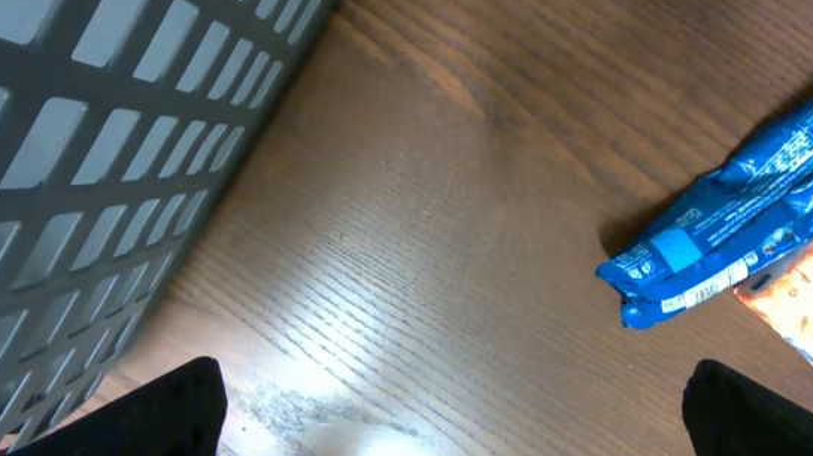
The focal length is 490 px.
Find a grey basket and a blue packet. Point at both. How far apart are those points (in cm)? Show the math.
Grey basket: pixel (140, 42), depth ≈ 13.2 cm
Blue packet: pixel (767, 200), depth ≈ 25.6 cm
Difference across the image ≈ 25.7 cm
Depth difference = 25.6 - 13.2 = 12.4 cm
Distance = sqrt(difference across the image^2 + depth difference^2) = sqrt(25.7^2 + 12.4^2) = 28.5 cm
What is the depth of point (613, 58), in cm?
27.6
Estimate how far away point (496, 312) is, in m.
0.288
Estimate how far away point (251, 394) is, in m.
0.297
